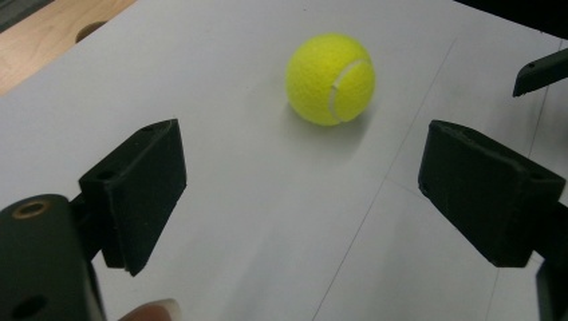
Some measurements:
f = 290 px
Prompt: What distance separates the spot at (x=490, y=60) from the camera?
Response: ~287 mm

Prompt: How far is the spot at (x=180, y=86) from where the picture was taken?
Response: ~253 mm

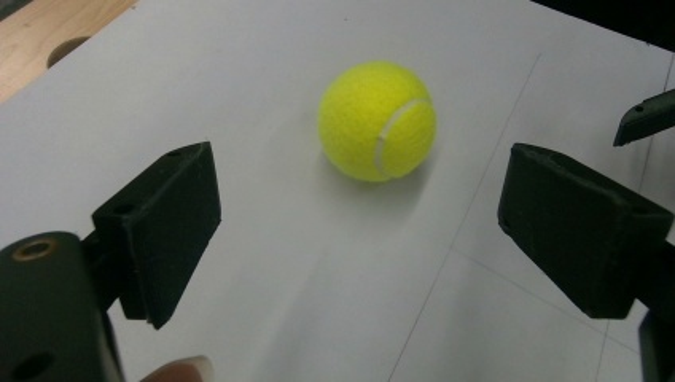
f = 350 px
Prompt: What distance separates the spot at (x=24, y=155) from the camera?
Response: ~216 mm

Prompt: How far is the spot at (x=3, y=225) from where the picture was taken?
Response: ~195 mm

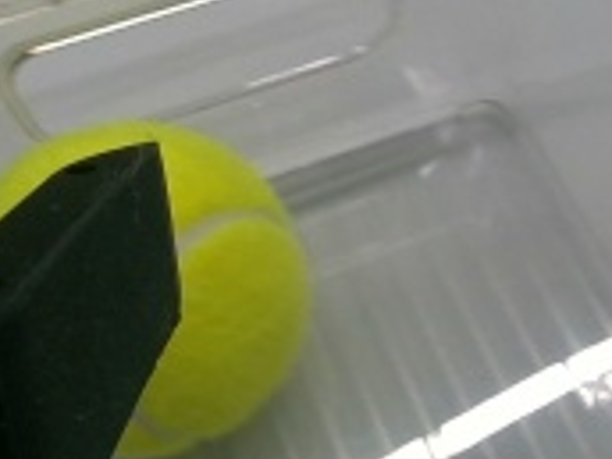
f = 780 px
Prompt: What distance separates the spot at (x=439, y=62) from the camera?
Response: ~231 mm

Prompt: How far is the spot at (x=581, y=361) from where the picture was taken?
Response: ~178 mm

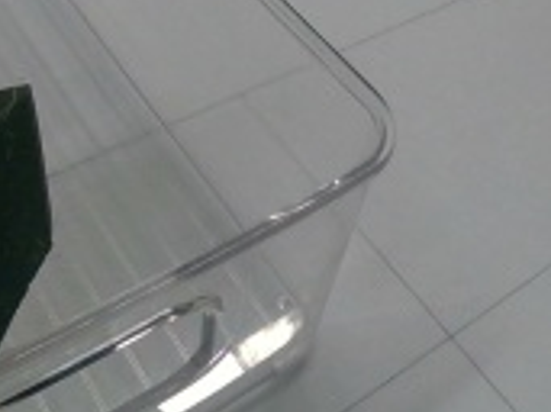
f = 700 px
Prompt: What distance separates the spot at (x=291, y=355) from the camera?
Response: ~160 mm

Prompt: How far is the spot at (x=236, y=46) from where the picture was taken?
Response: ~216 mm

